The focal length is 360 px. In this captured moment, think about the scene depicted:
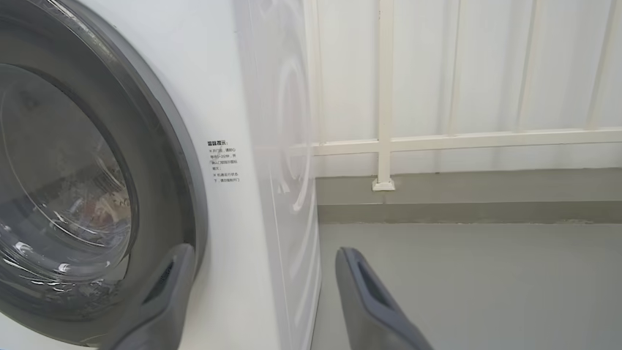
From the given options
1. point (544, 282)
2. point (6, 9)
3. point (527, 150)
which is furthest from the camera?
point (527, 150)

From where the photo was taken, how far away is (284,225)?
18.94 inches

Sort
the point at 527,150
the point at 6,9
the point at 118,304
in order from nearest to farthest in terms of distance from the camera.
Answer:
the point at 6,9
the point at 118,304
the point at 527,150

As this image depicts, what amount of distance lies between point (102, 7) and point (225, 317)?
37.2 cm

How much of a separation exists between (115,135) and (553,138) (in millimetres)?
1200

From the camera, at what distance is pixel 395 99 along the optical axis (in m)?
1.171

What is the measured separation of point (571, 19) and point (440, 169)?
1.733 feet

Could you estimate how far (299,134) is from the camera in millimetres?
589

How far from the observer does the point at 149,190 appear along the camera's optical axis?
1.118 feet

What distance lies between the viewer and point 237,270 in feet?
1.353

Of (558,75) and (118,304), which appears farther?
(558,75)

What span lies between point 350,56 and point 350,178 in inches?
16.27

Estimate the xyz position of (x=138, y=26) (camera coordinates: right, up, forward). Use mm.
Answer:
(-162, 141, 326)

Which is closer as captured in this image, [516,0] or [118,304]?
[118,304]

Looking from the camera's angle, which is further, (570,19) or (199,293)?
(570,19)

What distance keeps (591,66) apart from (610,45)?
0.062 metres

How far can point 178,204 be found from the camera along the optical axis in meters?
0.341

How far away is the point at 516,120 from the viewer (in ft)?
3.800

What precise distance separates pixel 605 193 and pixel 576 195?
7.7 centimetres

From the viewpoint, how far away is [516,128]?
3.809 feet

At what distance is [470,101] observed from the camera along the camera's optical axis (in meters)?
1.157

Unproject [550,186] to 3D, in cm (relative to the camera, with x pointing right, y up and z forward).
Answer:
(71.9, -3.7, 119.7)

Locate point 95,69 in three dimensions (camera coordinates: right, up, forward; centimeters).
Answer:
(-19.2, 9.5, 30.1)
